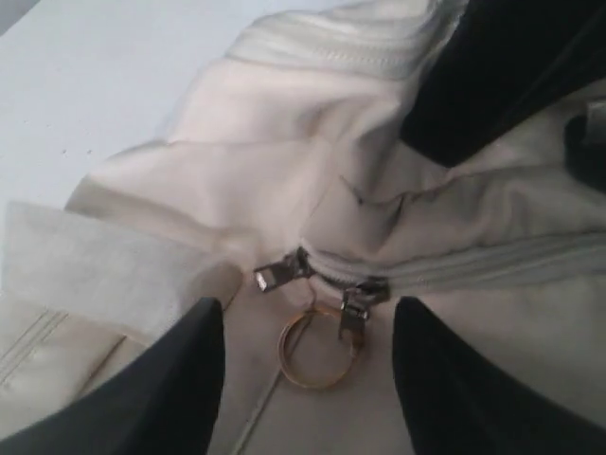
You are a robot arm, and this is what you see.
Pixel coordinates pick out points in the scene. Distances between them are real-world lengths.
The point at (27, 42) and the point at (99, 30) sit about 3.5 inches from each other.
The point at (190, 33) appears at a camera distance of 17.6 inches.
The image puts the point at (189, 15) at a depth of 18.4 inches.
